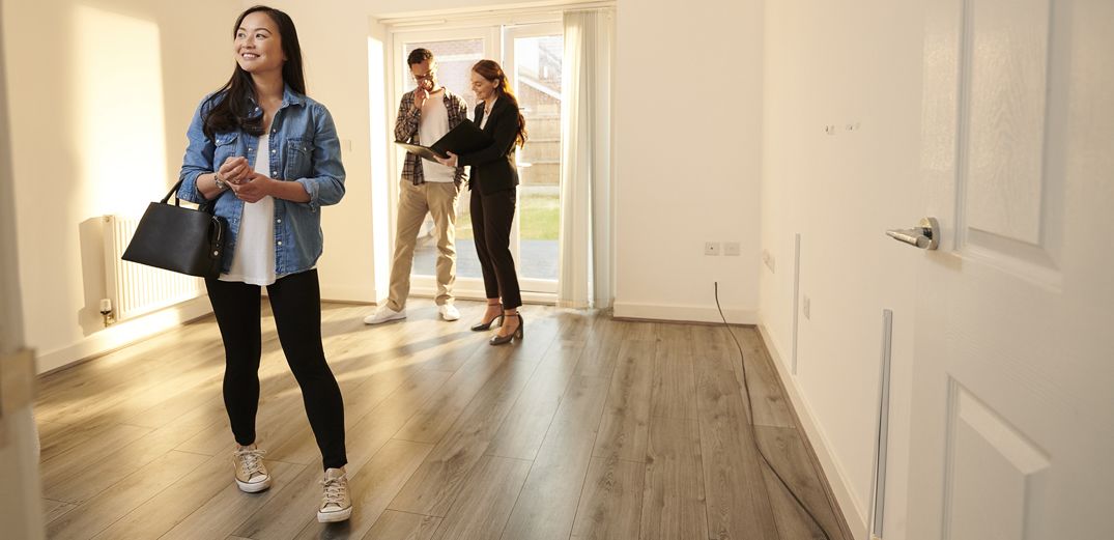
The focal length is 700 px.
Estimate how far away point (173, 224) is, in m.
1.776
